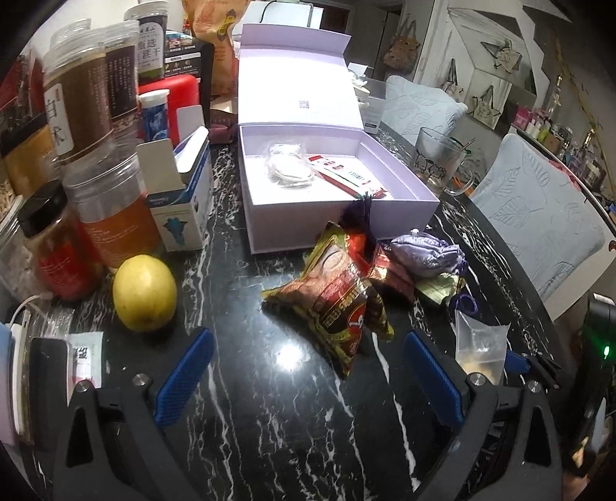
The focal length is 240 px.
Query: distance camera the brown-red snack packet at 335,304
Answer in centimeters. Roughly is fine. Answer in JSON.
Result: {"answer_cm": 15}
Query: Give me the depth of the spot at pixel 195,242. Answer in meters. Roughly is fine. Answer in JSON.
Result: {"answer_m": 0.22}
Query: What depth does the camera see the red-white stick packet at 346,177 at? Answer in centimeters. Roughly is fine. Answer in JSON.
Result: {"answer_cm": 33}
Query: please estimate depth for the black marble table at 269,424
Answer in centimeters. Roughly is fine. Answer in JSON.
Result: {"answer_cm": 13}
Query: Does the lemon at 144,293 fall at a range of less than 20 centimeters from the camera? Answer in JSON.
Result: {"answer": true}
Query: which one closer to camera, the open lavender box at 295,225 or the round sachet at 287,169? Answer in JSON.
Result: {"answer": "open lavender box"}
